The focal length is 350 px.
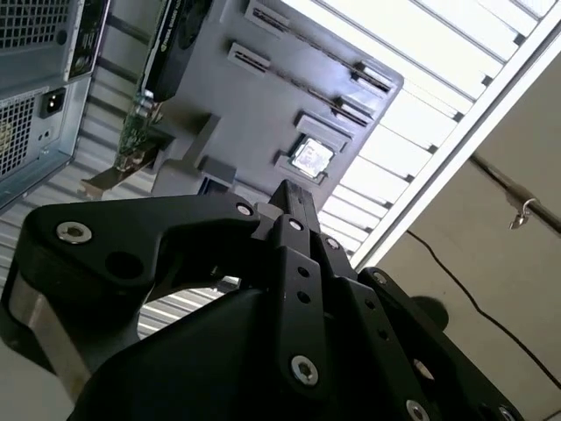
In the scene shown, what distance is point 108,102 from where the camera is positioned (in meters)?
0.346

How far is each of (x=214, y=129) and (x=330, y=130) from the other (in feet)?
0.367

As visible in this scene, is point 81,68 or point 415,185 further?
point 415,185

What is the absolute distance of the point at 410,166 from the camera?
378mm

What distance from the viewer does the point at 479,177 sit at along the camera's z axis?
1.246m

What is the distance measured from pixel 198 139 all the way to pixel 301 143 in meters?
0.111

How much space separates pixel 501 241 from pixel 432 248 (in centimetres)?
28.0

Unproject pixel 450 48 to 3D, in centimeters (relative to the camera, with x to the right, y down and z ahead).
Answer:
(15.7, -14.9, 31.7)

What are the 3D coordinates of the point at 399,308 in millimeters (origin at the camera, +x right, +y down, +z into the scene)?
(36, 30, 104)

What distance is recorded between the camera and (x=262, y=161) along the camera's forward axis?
0.369m

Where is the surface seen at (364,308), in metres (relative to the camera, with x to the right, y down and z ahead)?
(0.021, 0.025, 0.087)

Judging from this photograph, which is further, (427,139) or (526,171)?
(526,171)

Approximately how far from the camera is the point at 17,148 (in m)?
0.289

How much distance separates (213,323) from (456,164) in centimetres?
37.5

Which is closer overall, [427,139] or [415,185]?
[427,139]

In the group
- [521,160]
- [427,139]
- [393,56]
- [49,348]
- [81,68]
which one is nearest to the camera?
[49,348]

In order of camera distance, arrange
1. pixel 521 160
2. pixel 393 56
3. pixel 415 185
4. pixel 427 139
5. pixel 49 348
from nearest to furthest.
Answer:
1. pixel 49 348
2. pixel 393 56
3. pixel 427 139
4. pixel 415 185
5. pixel 521 160

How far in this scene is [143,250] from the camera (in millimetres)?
74

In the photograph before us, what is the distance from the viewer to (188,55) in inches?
11.39

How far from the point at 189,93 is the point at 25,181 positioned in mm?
167

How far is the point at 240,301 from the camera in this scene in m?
0.081

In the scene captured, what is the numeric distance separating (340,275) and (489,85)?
0.328 meters

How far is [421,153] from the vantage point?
0.370 meters
